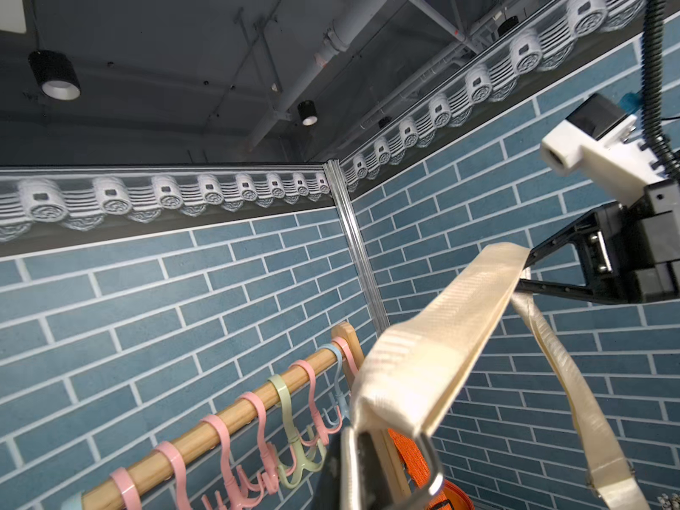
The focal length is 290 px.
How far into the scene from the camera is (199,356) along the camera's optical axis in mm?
509

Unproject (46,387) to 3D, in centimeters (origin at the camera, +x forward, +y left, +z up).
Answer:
(38.0, 38.4, -16.3)

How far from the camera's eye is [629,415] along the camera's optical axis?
0.495 meters

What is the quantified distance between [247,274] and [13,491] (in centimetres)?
40.1

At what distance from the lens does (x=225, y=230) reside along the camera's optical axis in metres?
0.591

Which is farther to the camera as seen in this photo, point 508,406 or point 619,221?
point 508,406

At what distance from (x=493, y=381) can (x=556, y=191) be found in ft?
1.378

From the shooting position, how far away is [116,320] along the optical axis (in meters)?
0.444

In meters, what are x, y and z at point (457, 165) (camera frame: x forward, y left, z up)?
(0.615, -0.254, 0.176)

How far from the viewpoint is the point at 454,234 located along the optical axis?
2.135ft

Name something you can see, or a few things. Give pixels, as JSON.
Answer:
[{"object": "strap", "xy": [437, 353]}]

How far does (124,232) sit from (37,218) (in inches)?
3.74

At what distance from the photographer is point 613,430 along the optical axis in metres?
0.514

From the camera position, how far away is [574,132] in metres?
0.228

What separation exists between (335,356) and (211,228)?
1.130ft

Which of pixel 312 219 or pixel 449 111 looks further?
pixel 312 219

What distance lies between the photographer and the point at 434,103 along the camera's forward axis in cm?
62.5
